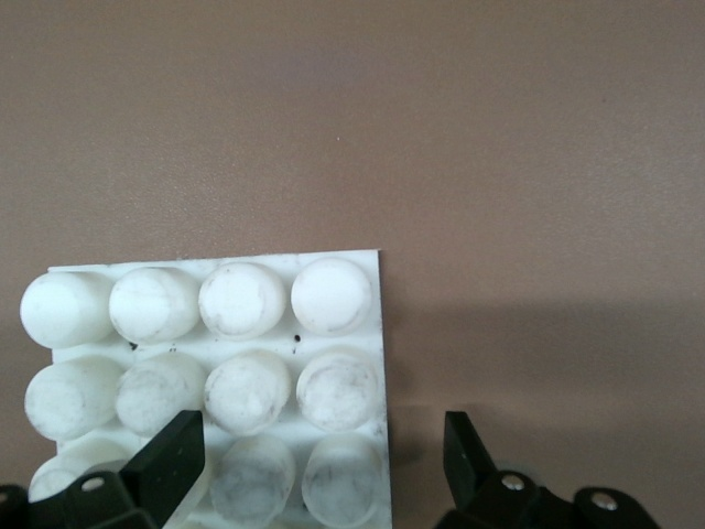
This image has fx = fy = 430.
<question>is the surface at (394, 146) closer than 10 centimeters to the camera
Return a boolean.</question>
<answer>False</answer>
<question>is the surface at (294, 460) closer than 8.1 centimeters to the camera
Return a boolean.</question>
<answer>False</answer>
<question>is the surface at (554, 390) closer than 30 centimeters to the camera
Return a boolean.</question>
<answer>True</answer>
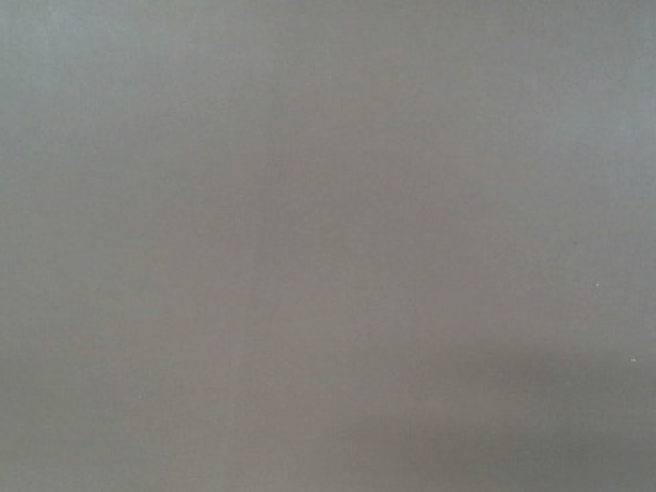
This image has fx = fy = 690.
<question>is the surface at (144, 212) closer than 80 centimeters to the camera
Return a boolean.</question>
<answer>True</answer>
<question>is the surface at (294, 398) closer than 20 centimeters to the camera
Return a boolean.</question>
<answer>False</answer>
<question>is the surface at (31, 132) closer than 28 centimeters to the camera
Return a boolean.</question>
<answer>False</answer>
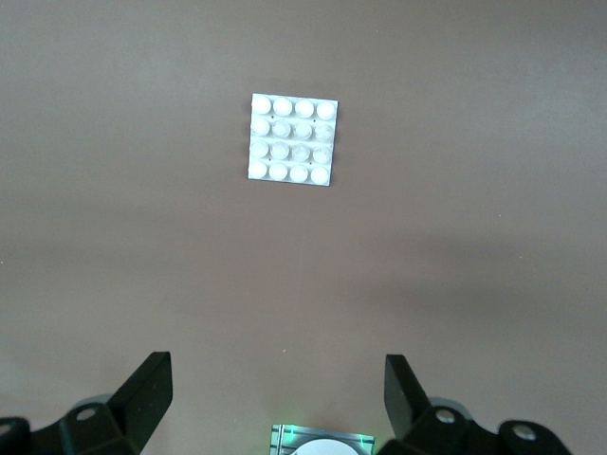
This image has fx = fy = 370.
<question>is the surface at (263, 59) closer than 40 centimeters to the camera
Return a boolean.</question>
<answer>False</answer>
<question>is the surface at (376, 195) closer than 20 centimeters to the camera
Return a boolean.</question>
<answer>False</answer>
<question>is the surface at (542, 416) closer than 100 centimeters to the camera
Return a boolean.</question>
<answer>True</answer>
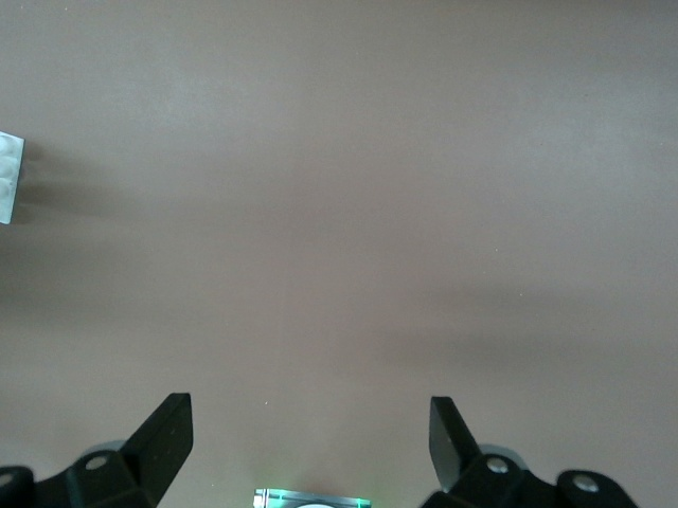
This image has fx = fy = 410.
<question>is the surface at (161, 217) closer than 130 centimeters to the camera
Return a boolean.</question>
<answer>True</answer>
<question>is the surface at (395, 255) closer than 30 centimeters to the camera
Return a boolean.</question>
<answer>False</answer>
<question>is the surface at (132, 69) closer than 100 centimeters to the camera
Return a boolean.</question>
<answer>True</answer>
